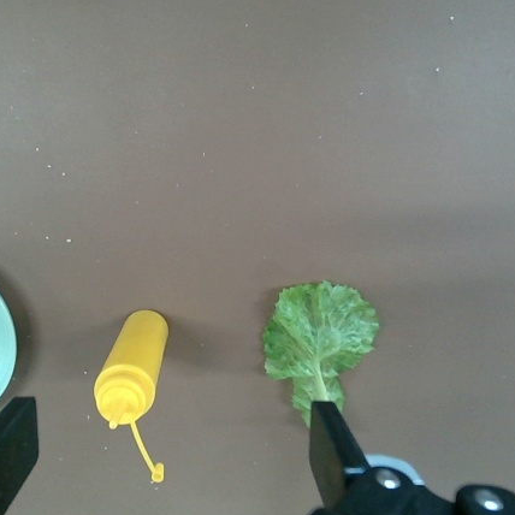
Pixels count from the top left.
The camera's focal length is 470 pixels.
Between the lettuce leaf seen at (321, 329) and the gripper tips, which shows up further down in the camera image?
The gripper tips are further down in the camera image.
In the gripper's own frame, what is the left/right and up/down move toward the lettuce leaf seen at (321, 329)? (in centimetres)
Shift 12.7 cm right and 6.3 cm down.
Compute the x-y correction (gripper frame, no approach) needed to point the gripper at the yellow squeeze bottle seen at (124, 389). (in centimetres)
Go 5.0 cm left and 7.1 cm down.
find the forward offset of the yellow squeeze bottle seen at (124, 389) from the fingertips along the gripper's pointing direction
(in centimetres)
17.6 cm ahead.
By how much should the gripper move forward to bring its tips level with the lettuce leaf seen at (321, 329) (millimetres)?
It's 296 mm.
